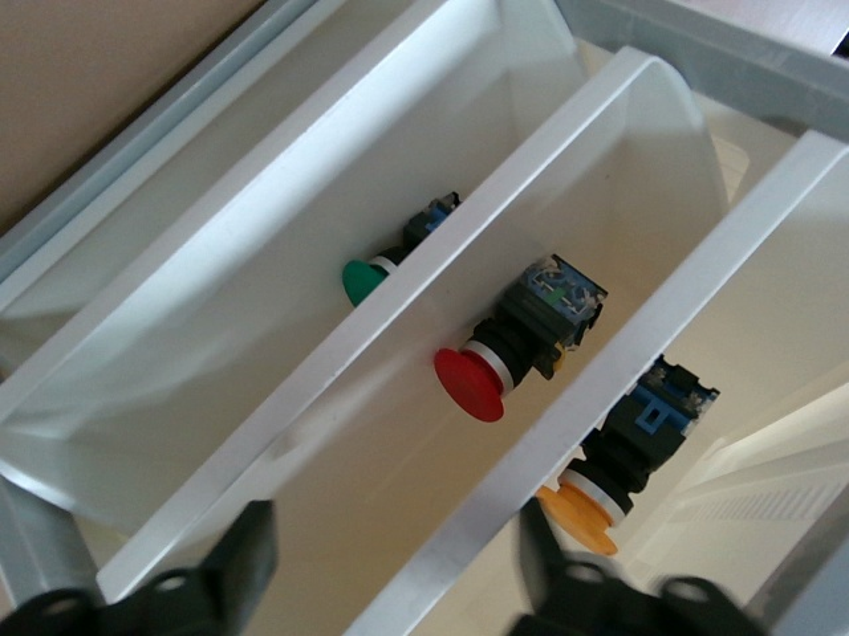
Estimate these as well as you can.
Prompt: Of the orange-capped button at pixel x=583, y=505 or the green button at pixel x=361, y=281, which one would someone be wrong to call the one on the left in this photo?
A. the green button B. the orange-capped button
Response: B

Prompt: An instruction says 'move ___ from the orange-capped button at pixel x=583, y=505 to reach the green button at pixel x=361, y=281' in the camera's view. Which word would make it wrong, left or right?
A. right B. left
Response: A

